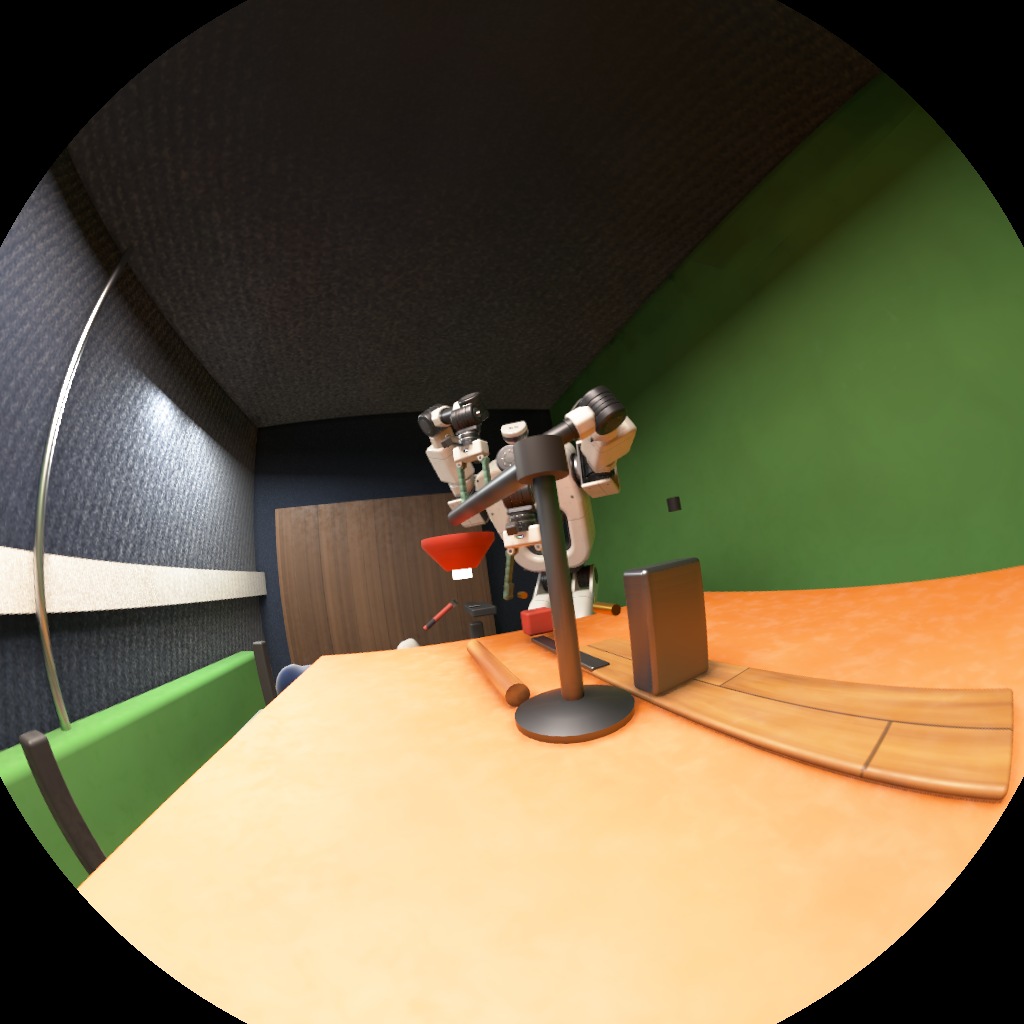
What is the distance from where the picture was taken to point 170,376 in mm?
1237

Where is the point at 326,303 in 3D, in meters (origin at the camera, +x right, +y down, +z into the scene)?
(-1.059, -1.190, 1.537)

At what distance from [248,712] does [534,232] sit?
321.5cm

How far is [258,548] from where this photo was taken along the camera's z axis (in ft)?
8.368

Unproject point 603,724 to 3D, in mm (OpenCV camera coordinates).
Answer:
(98, 227, 315)

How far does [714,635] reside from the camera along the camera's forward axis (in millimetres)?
553

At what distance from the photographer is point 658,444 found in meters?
2.059

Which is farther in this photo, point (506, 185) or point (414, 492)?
point (414, 492)

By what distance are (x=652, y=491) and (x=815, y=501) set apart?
1158 mm

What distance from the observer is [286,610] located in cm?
230.9

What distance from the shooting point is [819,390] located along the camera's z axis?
969 mm

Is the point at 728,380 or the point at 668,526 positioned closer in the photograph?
the point at 728,380

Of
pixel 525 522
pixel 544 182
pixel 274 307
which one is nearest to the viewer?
pixel 525 522

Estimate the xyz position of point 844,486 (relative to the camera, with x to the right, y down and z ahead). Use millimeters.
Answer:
(1316, -101, 925)

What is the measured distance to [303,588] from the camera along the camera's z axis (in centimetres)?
238.5

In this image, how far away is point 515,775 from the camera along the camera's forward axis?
0.846 ft

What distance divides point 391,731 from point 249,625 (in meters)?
2.796

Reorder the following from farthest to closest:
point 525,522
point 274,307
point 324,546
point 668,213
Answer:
point 324,546 > point 274,307 > point 668,213 > point 525,522

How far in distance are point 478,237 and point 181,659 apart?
2773 mm

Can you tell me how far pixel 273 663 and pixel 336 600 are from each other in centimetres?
100.7

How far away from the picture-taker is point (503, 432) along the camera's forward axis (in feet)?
4.227

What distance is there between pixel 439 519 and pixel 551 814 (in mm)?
2682

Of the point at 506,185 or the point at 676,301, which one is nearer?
the point at 506,185
